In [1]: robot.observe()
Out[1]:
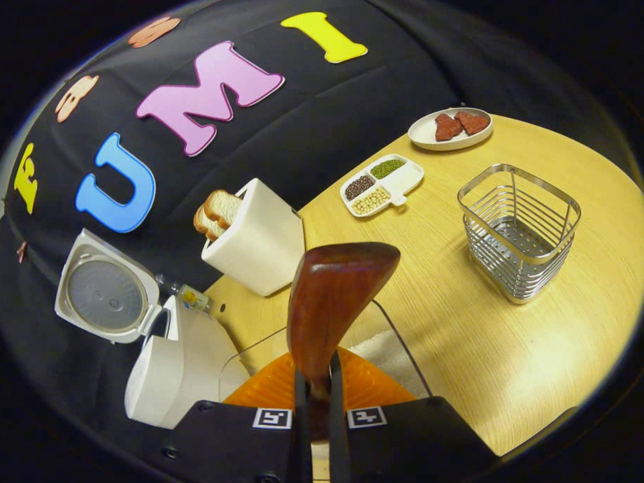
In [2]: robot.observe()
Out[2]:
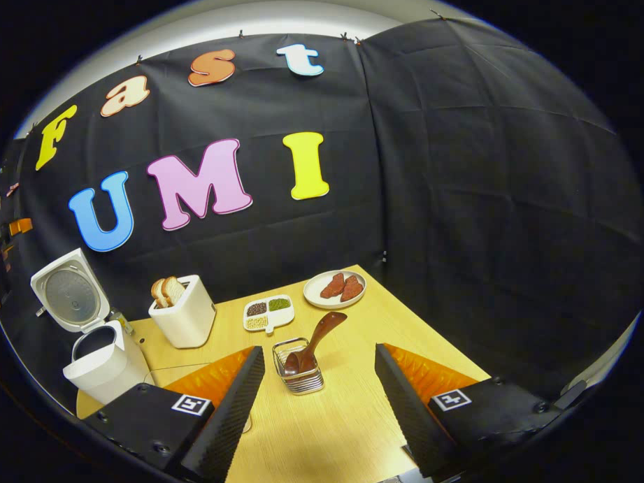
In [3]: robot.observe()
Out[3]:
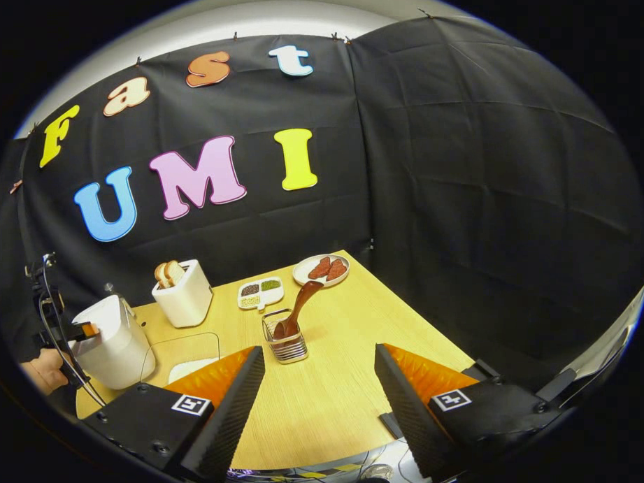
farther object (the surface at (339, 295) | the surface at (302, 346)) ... surface at (339, 295)
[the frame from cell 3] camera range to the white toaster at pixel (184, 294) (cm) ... 55.6
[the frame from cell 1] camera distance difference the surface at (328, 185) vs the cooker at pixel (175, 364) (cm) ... 50.3
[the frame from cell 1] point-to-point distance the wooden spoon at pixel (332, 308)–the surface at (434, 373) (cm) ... 19.4
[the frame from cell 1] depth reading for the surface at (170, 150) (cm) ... 48.9
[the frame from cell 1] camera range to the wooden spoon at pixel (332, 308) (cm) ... 7.5
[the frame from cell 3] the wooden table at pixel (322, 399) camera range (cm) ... 32.4
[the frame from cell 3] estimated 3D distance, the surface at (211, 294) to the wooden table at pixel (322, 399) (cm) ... 59.5
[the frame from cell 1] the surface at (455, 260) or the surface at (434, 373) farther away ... surface at (455, 260)
